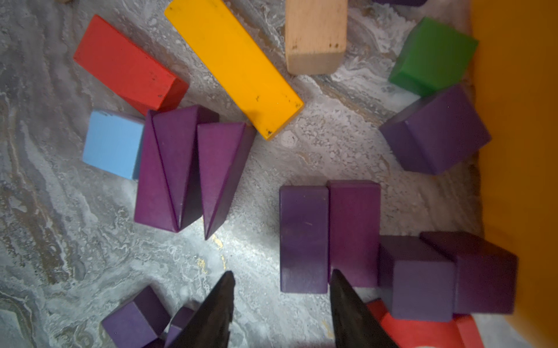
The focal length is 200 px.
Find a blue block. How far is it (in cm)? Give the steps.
Pixel: (113, 145)
Edges: (109, 172), (120, 116)
Span in the image = √((120 − 109)² + (172 − 116)²) = 57 px
Actual span ≈ 2.9 cm
Distance from the camera = focal length × actual span / span in the image = 200 × 2.9 / 57 = 10.2 cm
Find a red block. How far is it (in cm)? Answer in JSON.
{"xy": [422, 331], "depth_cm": 11.3}
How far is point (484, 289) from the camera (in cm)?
9.6
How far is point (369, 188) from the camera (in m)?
0.11
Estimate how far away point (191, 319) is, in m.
0.07
